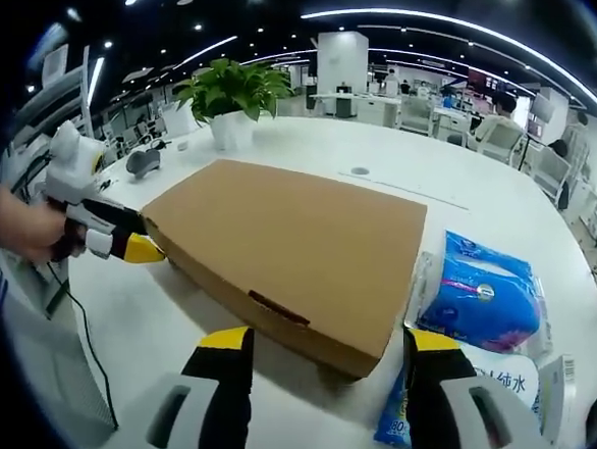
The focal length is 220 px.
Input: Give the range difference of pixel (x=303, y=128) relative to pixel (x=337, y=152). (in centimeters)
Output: 27.4 cm
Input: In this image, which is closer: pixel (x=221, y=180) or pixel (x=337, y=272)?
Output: pixel (x=337, y=272)
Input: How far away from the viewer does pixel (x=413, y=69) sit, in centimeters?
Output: 424.4 cm
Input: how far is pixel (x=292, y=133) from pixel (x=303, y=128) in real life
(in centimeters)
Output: 9.7 cm
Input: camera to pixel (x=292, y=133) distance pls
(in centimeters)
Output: 77.1 cm
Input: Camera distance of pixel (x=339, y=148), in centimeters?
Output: 59.4 cm
